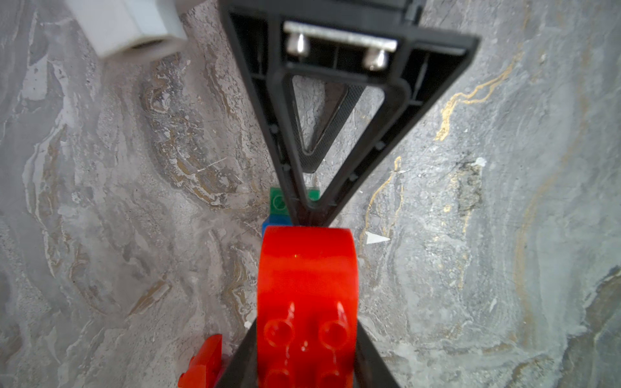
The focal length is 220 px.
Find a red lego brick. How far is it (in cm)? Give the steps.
Pixel: (307, 306)
Endpoints: (257, 306), (356, 309)
Span in pixels = √((356 − 257)² + (309 − 306)²) = 99 px
Real span ≈ 3.2 cm
Depth = focal length × real span / span in pixels = 220 × 3.2 / 99 = 7.1 cm
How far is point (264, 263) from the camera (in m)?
0.071
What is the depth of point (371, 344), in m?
0.074
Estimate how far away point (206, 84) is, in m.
0.165
